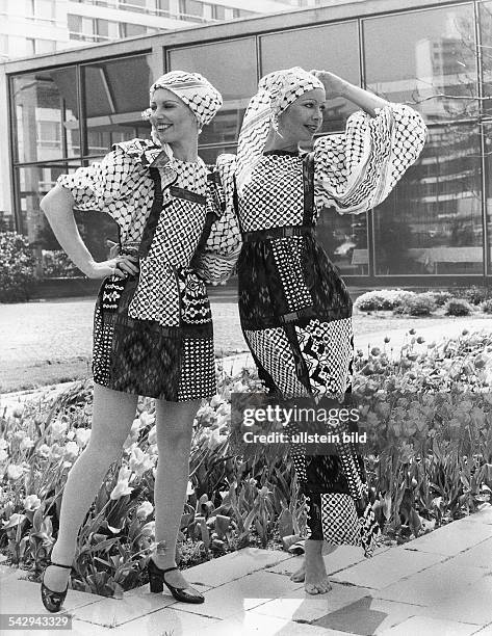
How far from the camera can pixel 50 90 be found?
9.17 m

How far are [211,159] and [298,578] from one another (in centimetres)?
565

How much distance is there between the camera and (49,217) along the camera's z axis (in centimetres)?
318

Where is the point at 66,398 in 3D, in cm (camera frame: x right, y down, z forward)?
(-105, 47, 605)

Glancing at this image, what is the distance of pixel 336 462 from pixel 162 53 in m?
5.89

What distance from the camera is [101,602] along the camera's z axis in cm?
330

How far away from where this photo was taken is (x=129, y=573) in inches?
138

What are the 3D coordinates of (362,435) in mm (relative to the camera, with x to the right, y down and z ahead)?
(400, 405, 3547)

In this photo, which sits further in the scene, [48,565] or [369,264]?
[369,264]

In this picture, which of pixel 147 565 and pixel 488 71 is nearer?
pixel 147 565

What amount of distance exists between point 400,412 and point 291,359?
141cm

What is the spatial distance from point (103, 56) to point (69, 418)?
456 cm

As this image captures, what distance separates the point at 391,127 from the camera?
3324 mm

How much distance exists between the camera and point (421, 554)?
12.5ft

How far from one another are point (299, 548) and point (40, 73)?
19.0 ft

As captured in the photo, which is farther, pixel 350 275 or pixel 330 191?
pixel 350 275

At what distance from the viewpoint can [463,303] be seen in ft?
26.1

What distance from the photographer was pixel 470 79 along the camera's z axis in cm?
862

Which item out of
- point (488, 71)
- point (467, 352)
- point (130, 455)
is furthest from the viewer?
point (488, 71)

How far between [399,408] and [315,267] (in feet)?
5.04

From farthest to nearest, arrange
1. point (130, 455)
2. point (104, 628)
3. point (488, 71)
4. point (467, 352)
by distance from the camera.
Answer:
1. point (488, 71)
2. point (467, 352)
3. point (130, 455)
4. point (104, 628)

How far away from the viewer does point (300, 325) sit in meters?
3.35

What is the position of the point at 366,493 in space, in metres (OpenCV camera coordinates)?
(0.41, 0.59, 3.50)
